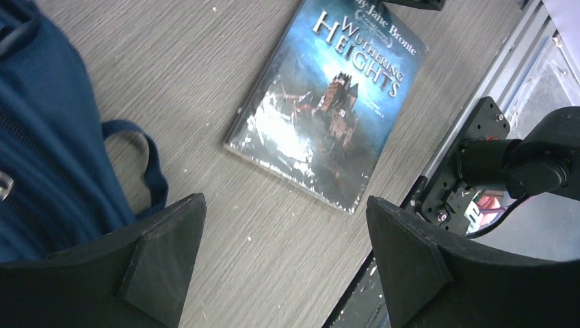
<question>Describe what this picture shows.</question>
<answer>A book titled Wuthering Heights lies on a greyish wood-look surface between two dark gripper fingers, with a dark blue fabric item on the left and black mechanical parts on the right.</answer>
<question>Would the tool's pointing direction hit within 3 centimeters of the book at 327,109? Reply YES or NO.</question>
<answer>NO</answer>
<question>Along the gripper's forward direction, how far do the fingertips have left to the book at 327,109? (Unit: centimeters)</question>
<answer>~15.0 centimeters</answer>
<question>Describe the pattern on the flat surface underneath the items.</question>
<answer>It has a greyish wood-grain pattern with fine streaks.</answer>
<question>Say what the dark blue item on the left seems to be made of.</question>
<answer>Fabric</answer>
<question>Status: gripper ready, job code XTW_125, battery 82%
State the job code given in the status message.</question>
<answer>The job code is XTW_125.</answer>
